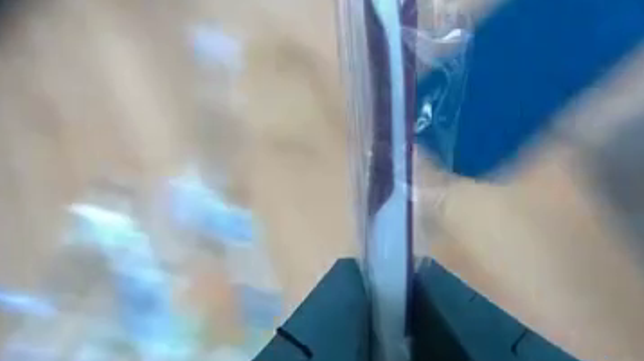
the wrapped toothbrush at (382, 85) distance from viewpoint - 8 centimeters
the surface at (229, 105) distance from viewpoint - 47 centimeters
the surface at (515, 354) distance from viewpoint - 7 centimeters
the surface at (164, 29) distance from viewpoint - 53 centimeters
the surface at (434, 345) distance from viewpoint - 8 centimeters
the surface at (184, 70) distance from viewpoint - 50 centimeters
